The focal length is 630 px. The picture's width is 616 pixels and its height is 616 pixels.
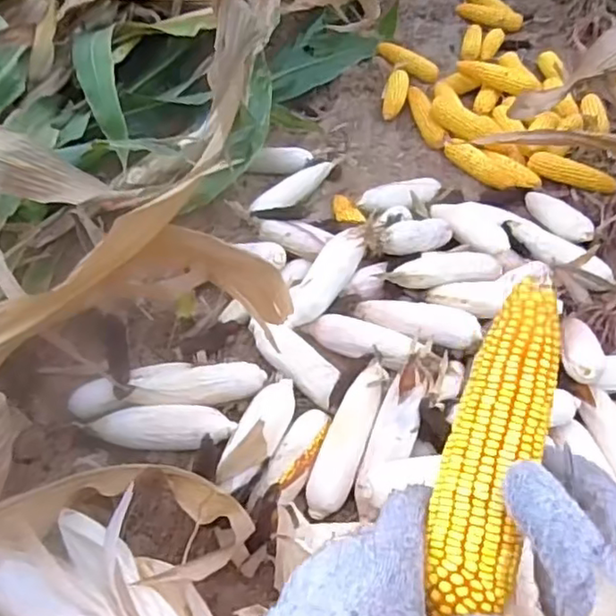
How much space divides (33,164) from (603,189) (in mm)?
1105

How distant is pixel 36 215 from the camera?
1127 millimetres

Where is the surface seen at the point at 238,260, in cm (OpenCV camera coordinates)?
(-7.9, -5.4, 71.6)

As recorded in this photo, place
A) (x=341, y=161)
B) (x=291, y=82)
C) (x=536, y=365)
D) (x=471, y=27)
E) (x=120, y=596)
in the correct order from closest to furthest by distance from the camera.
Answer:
(x=536, y=365)
(x=120, y=596)
(x=341, y=161)
(x=291, y=82)
(x=471, y=27)

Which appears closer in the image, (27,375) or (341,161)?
(27,375)

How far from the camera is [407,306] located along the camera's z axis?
102.6 cm

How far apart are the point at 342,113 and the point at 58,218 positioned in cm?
78.1

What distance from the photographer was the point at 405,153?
56.97 inches

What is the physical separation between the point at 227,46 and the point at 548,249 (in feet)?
2.45

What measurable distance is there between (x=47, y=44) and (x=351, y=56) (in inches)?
29.98

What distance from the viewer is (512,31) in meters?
1.92

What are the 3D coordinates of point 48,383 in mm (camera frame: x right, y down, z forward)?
(-386, 113, 945)

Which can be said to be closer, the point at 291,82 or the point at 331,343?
the point at 331,343

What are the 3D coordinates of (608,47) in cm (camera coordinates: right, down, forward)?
(54.0, -46.8, 114.2)

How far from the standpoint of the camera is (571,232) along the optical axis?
119.6cm

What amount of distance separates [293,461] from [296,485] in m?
0.03

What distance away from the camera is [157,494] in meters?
0.88

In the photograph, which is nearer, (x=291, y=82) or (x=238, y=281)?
(x=238, y=281)

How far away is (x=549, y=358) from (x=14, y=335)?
52.4cm

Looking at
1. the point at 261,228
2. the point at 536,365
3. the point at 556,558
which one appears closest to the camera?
the point at 556,558

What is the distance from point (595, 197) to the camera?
132.3cm

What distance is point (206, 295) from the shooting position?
107.8cm

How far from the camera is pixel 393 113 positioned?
4.899 feet
